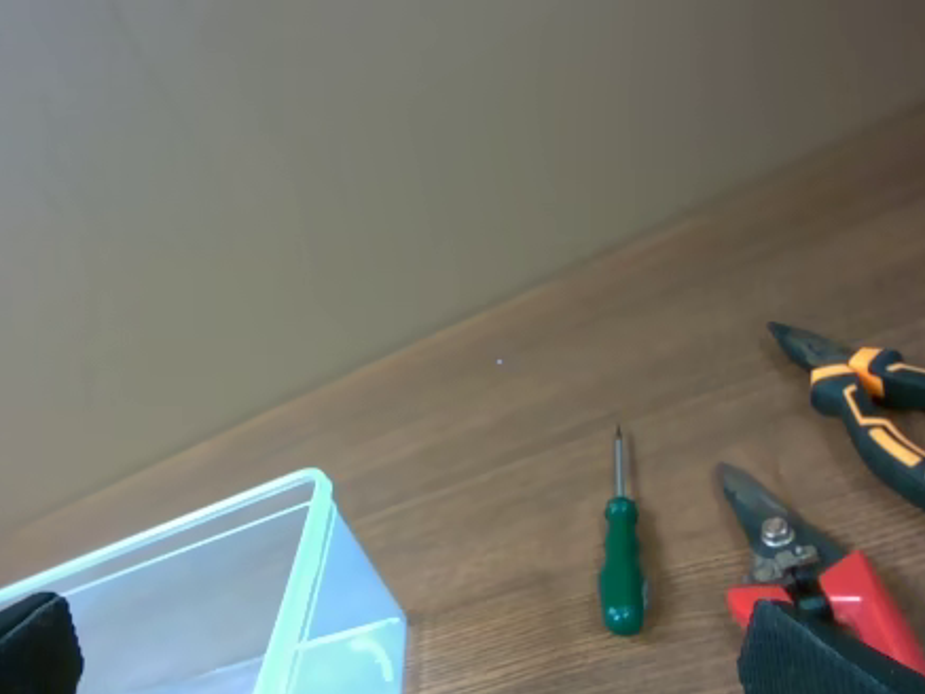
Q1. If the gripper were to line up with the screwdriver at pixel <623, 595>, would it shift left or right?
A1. Easy: right.

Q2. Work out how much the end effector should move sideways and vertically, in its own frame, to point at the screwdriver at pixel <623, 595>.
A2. It's 3.4 inches right and 5.0 inches down in the gripper's frame.

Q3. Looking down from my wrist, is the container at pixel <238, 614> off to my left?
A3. yes

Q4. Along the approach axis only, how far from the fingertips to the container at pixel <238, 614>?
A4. 8.5 inches along the approach axis.

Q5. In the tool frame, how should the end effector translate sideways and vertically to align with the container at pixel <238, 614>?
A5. The alignment correction needed for the container at pixel <238, 614> in gripper coordinates is 3.8 inches left and 7.9 inches down.

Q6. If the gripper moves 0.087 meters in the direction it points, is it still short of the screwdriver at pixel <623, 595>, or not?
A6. yes

